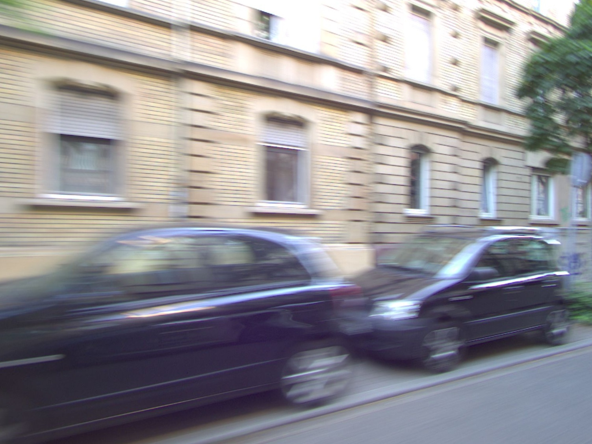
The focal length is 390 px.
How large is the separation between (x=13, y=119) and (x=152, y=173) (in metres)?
2.27

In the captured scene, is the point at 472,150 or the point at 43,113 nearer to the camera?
the point at 43,113

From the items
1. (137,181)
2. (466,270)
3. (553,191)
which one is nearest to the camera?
(466,270)

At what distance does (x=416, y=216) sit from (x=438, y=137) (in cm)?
230

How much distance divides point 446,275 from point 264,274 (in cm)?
213

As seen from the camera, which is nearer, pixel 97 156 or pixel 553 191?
pixel 97 156

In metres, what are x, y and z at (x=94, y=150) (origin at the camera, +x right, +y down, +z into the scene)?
(-3.79, -1.30, 7.21)

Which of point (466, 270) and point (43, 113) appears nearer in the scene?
point (466, 270)

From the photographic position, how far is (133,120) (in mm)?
7155

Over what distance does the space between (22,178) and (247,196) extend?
393 centimetres

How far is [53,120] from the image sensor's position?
6.62 meters

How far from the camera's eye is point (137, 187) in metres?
7.18

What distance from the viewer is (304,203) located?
9002mm

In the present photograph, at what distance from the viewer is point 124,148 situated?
23.1 feet

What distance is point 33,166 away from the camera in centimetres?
634

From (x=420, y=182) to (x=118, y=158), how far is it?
7.89m

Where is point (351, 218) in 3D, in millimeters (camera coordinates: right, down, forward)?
(1339, -68, 9469)

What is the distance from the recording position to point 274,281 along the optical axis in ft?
12.2

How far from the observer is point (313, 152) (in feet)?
29.4

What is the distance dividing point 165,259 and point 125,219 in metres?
3.71

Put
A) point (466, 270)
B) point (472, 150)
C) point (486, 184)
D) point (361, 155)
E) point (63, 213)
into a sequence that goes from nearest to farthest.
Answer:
point (466, 270) → point (63, 213) → point (361, 155) → point (472, 150) → point (486, 184)

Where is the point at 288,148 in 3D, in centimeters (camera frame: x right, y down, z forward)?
(-17, -164, 901)

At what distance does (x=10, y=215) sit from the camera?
618cm
